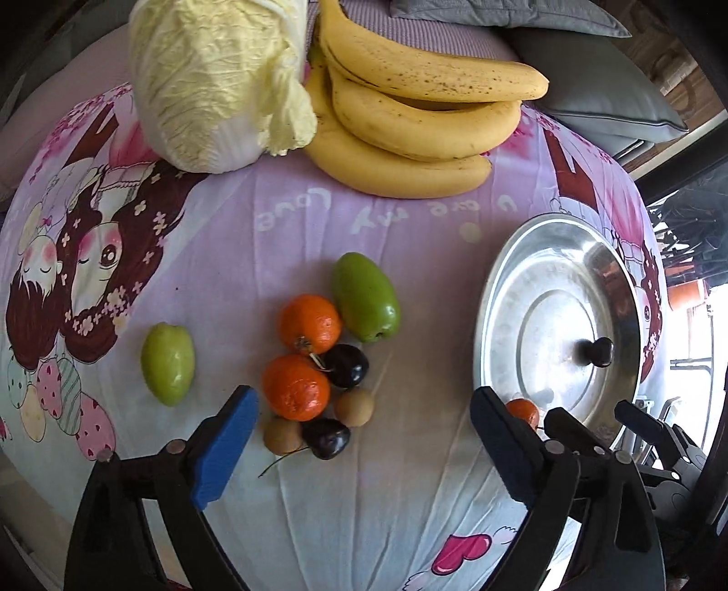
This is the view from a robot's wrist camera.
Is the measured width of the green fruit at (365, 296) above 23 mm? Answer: yes
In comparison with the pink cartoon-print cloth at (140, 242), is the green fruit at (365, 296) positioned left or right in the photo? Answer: right
